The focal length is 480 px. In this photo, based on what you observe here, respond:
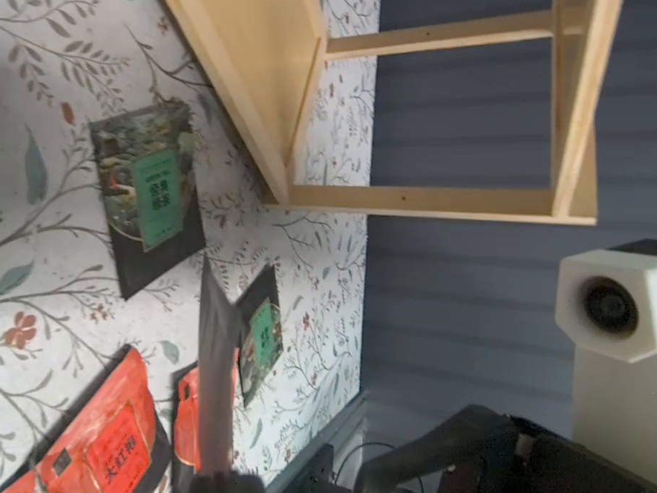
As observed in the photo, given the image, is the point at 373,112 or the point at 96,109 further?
the point at 373,112

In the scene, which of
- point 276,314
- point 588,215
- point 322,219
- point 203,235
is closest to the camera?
point 203,235

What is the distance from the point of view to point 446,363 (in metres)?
0.816

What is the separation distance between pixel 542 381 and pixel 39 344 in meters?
0.732

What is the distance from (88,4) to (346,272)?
515mm

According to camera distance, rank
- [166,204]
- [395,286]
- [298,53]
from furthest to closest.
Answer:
[395,286]
[298,53]
[166,204]

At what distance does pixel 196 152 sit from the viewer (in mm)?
312

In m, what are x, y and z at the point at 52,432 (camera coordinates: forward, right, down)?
(0.209, -0.129, 0.083)

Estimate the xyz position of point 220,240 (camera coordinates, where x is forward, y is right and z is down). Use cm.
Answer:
(35.2, -8.1, -0.4)

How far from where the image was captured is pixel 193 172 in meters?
0.298

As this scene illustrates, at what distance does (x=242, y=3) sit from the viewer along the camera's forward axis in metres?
0.310

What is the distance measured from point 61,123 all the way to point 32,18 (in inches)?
1.69

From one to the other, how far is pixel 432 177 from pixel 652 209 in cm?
27.1

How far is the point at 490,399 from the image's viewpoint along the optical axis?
31.57 inches

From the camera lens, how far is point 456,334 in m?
0.811

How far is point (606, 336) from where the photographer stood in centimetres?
20.7

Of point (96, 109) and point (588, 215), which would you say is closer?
point (96, 109)

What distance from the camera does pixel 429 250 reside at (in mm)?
820

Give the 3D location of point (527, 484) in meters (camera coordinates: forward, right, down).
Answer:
(0.231, 0.079, 0.092)

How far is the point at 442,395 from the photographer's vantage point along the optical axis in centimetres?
81.8

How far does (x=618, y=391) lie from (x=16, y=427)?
0.243m

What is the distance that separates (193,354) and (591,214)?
0.885 ft

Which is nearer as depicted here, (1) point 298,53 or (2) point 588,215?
(2) point 588,215
